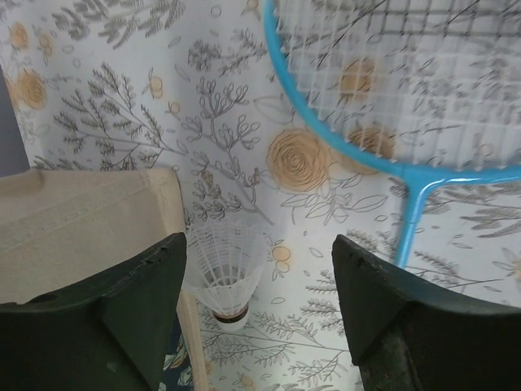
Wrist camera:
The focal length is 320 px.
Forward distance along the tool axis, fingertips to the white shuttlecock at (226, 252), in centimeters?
about 3.9 cm
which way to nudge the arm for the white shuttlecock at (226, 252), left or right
left
